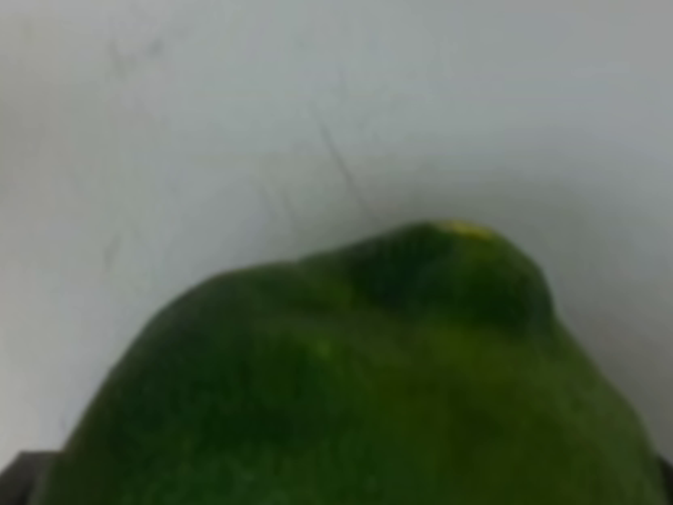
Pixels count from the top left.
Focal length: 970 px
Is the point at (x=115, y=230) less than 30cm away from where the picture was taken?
Yep
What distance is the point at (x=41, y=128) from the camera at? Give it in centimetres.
Around 12.1cm
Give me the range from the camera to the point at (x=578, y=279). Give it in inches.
Around 4.6in
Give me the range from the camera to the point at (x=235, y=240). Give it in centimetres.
Around 12.0cm
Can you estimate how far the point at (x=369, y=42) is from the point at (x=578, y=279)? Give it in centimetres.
Around 3.8cm
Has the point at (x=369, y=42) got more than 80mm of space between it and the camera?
Yep
